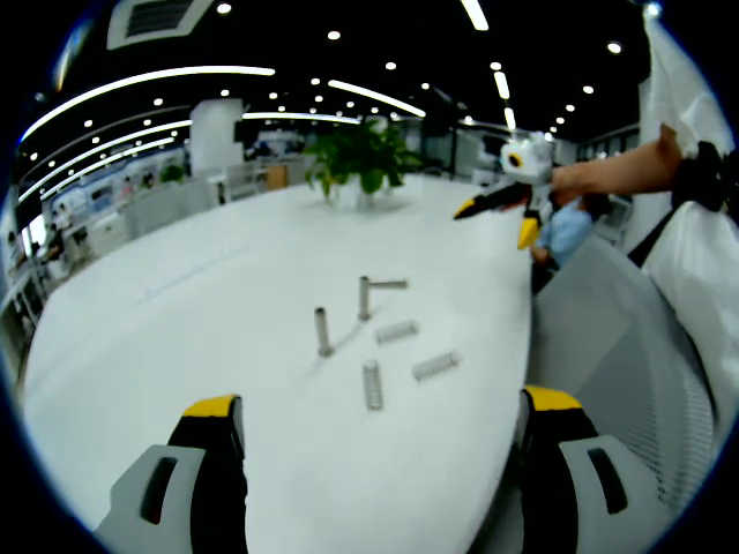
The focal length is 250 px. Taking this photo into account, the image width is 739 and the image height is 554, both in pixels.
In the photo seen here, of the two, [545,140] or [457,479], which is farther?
[545,140]

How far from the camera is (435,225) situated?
66.6cm

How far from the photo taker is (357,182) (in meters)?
0.721

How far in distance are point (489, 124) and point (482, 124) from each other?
7.30 inches

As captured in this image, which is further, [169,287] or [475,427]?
[169,287]

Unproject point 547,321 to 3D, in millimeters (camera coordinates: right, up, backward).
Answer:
(257, -58, -302)

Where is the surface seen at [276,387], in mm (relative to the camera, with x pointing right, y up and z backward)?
(-98, -102, -210)

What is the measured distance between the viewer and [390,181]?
779 mm

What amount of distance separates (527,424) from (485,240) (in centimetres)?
58.8

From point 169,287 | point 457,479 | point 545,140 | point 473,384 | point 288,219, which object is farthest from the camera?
point 288,219

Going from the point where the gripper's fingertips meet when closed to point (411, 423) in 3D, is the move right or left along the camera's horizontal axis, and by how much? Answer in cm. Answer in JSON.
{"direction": "right", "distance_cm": 2.6}

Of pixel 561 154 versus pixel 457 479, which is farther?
pixel 561 154

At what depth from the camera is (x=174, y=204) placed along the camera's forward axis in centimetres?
74.3

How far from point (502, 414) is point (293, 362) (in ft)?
0.712

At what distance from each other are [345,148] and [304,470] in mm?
756

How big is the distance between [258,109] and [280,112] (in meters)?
0.545

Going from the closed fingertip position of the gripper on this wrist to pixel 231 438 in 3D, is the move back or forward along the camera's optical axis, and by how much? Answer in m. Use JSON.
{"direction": "back", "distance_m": 0.053}

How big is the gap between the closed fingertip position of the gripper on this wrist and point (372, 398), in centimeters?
10.3

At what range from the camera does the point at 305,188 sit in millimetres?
1168

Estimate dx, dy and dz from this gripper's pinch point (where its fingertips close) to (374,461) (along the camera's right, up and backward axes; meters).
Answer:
(-0.006, -0.080, -0.039)

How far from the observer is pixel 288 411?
0.188 meters

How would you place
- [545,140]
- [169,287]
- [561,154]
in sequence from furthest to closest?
[561,154] > [169,287] > [545,140]

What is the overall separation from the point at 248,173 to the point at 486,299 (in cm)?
321.8

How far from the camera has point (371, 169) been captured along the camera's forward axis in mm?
682

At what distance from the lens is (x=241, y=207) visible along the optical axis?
87.1cm

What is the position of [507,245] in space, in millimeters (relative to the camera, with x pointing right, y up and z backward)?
(338, 97, -571)

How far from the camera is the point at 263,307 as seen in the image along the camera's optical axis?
0.318 m
